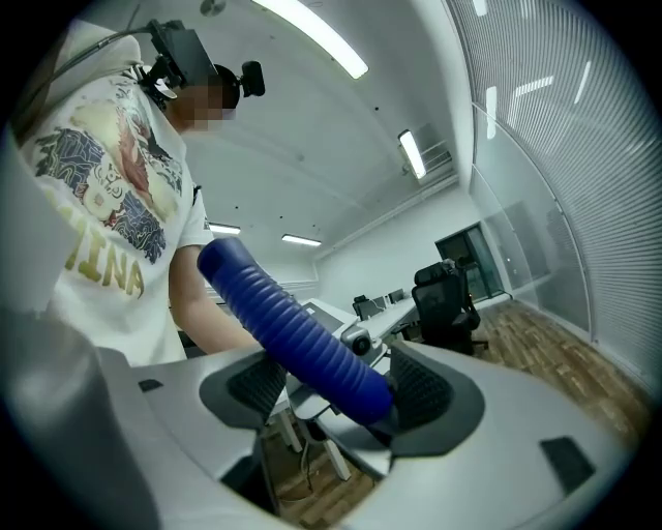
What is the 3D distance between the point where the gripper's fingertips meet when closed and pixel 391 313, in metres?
2.262

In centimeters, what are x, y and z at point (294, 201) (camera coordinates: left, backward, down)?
(91.6, -329.7, -147.5)

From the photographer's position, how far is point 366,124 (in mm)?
2061

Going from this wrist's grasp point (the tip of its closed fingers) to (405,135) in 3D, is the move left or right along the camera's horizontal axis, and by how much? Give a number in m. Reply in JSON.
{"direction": "right", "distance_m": 0.975}

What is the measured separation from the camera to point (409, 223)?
3.741m

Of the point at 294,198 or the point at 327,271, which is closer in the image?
the point at 294,198

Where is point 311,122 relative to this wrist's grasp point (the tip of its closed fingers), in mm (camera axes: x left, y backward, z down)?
(344, -1749, -2239)

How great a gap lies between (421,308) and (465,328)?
0.534 metres

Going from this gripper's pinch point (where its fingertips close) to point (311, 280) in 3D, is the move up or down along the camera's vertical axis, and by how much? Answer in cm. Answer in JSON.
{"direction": "down", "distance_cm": 39.2}

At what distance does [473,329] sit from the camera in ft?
4.497

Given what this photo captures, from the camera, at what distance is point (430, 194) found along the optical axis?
10.473 ft

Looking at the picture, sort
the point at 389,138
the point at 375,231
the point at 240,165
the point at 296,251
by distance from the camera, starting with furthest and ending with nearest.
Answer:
the point at 296,251
the point at 375,231
the point at 389,138
the point at 240,165

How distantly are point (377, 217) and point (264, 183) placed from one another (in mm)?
2947

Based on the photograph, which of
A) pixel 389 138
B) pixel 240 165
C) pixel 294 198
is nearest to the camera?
pixel 240 165

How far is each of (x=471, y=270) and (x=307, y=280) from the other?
15.317 feet

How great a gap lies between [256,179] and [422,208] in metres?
3.808

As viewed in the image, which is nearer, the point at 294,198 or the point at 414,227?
the point at 294,198

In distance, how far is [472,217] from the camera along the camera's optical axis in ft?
9.275

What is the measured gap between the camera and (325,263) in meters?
5.346

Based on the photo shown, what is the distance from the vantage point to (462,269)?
1.481 meters

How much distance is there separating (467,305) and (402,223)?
2.909 m

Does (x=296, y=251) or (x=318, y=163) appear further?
(x=296, y=251)

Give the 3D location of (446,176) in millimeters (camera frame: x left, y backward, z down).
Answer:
(-2546, -2836, -2073)

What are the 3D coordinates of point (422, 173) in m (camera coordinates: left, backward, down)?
(-1.626, -2.430, -1.742)

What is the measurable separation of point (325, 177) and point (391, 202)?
1.920m

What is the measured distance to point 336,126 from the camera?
2.016 m

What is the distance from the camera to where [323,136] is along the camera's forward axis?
2.120m
